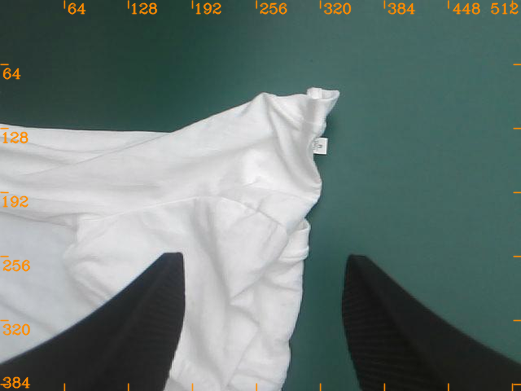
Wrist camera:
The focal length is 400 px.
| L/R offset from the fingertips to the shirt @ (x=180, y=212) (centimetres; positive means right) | -7.5 |
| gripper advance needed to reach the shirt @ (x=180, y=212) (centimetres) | 23.2 |
